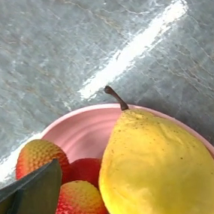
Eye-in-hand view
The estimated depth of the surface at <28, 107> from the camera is 28.0 centimetres.
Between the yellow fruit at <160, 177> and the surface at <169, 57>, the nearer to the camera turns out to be the yellow fruit at <160, 177>.
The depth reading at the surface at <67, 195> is 18.5 centimetres.
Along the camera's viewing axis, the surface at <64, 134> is 24.3 centimetres out.
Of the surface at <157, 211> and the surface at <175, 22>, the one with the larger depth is the surface at <175, 22>.
